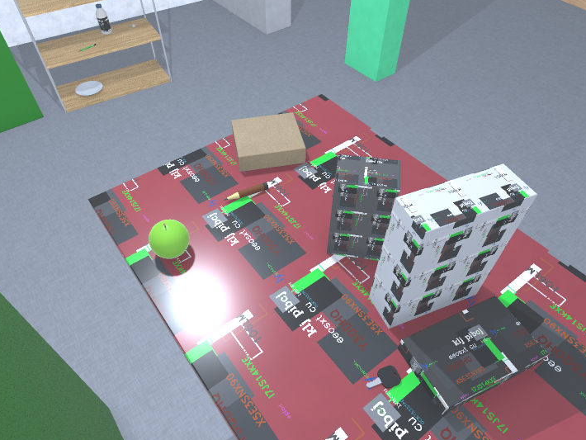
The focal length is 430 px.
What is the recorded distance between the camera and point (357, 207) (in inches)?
25.25

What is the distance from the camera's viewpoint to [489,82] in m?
2.591

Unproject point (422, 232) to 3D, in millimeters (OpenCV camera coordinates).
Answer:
(142, 14, 480)

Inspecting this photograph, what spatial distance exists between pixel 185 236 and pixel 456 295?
429 millimetres

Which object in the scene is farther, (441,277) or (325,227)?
(325,227)

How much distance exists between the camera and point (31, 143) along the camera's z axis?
221.1cm

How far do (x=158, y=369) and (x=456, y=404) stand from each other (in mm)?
1129

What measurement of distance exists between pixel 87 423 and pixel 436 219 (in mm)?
892

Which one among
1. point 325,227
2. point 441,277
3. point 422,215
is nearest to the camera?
point 422,215

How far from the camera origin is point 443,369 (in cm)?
57.7

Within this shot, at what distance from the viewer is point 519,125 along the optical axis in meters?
2.324

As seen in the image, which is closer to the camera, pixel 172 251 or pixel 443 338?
pixel 443 338

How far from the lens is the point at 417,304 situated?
2.032 ft

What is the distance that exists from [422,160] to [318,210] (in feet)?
4.855

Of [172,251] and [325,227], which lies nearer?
[172,251]

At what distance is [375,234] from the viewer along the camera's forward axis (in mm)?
680

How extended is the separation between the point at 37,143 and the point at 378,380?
2.251 m

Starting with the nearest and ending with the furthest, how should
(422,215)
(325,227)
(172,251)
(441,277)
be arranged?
1. (422,215)
2. (441,277)
3. (172,251)
4. (325,227)

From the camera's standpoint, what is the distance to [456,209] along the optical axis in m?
0.502

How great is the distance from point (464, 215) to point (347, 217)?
198 millimetres

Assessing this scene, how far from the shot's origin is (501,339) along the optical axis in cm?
60.6

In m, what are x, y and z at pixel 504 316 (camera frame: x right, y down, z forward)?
(0.302, 0.138, 0.629)

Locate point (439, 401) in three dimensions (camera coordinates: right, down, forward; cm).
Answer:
(18.7, 23.2, 56.1)
